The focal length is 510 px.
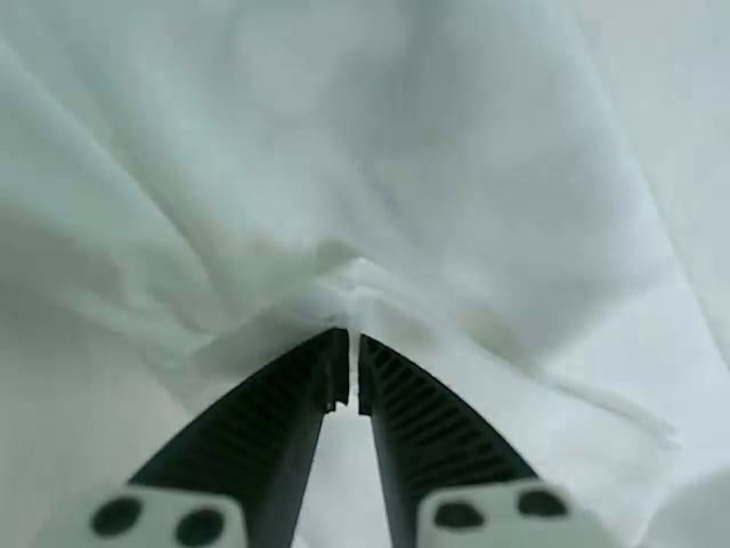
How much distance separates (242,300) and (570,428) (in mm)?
99

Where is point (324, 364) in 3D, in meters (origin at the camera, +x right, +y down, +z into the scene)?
(-0.012, 0.021, 0.117)

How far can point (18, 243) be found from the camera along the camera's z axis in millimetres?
124

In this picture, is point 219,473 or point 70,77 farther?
point 70,77

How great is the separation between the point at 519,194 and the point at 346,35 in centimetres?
5.6

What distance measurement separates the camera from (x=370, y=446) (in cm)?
14.8

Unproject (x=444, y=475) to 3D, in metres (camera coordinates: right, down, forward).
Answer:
(0.011, 0.033, 0.085)

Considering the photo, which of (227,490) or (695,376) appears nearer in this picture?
(227,490)

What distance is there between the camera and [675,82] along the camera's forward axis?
0.398ft

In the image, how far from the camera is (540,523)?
7.2 centimetres

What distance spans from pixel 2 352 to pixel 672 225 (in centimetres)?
17.7

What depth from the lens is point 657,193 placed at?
12.9 cm

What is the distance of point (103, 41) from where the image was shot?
115 mm

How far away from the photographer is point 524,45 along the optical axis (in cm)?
11.8

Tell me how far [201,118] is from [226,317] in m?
0.05

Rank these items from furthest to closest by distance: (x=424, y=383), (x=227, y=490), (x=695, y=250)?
1. (x=695, y=250)
2. (x=424, y=383)
3. (x=227, y=490)

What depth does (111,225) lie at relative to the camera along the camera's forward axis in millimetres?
125

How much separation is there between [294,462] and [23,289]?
8.7 cm

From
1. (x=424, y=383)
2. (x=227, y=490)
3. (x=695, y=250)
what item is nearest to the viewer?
(x=227, y=490)

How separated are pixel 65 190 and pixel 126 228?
0.02m

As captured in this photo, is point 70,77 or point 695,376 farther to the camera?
point 695,376

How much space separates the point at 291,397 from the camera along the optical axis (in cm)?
10.5

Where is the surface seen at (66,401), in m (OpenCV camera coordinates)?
(-0.085, 0.035, 0.141)
